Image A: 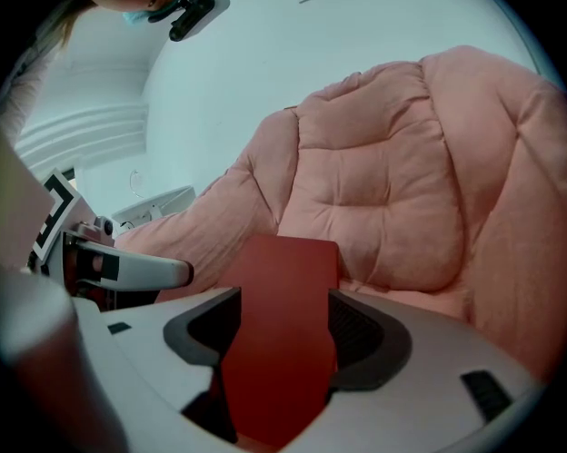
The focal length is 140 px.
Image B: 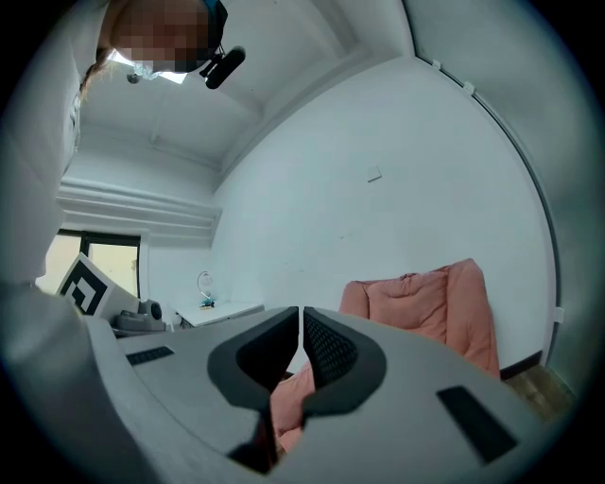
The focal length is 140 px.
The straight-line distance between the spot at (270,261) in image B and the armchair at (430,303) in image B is 42.3 in.
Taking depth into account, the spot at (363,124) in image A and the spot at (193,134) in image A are 38.5 in apart.
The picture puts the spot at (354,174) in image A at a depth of 9.6 in.
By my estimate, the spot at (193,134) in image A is 27.5 in from the camera.
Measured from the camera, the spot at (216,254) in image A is 9.3 in away.
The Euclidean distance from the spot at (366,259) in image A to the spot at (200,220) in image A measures 11.9 in.
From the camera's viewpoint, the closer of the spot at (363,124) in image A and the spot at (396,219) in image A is the spot at (396,219) in image A.
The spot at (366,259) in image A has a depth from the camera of 7.8 in.
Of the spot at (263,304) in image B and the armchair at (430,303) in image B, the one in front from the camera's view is the armchair at (430,303) in image B.
